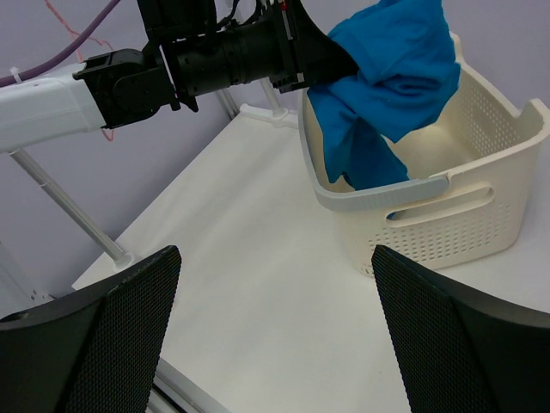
- distance camera the t-shirt at 387,77
(in cm) A rough figure will do. Use a full sentence.
- Seen from the camera, the t-shirt at 387,77 lies at a depth of 34 centimeters.
- How far does the camera sit from the point at 516,58, in cm? A rough figure will do. Use a full sentence.
- Seen from the camera, the point at 516,58 lies at a depth of 58 centimeters.
- Camera-to-basket at 447,215 range, in cm? A rough figure will do. Use a full sentence.
- The basket at 447,215 has a depth from the camera of 38 centimeters.
- Along the viewing direction, how far away is the point at 91,351, in cm? A rough figure will do. Use a full sentence.
- Measured from the camera, the point at 91,351 is 8 centimeters away.
- Which is nearer in depth, the point at 381,36 or the point at 451,354? Use a full sentence.
- Depth-wise, of the point at 381,36 and the point at 451,354, the nearer is the point at 451,354.
